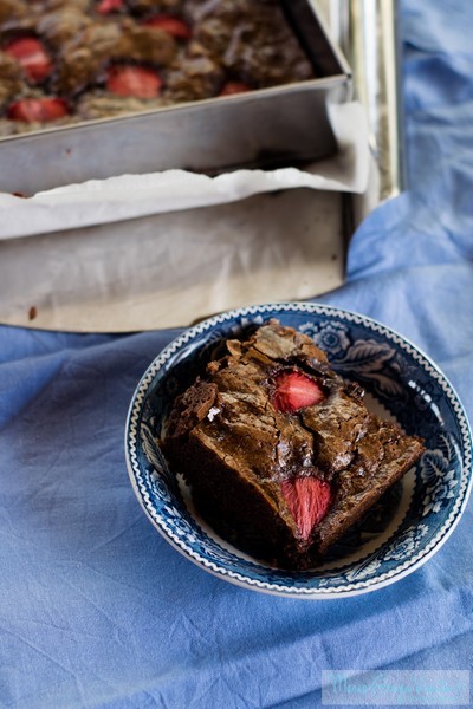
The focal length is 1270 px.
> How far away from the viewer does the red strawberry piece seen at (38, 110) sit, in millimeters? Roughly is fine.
580 mm.
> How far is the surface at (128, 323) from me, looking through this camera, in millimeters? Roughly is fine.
548 mm.
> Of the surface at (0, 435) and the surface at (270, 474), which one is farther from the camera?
The surface at (0, 435).
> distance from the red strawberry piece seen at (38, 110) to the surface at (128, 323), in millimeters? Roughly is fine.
112 mm.
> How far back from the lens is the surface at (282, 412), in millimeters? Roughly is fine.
455 mm.
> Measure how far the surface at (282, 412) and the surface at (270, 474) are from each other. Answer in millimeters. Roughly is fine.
28 mm.
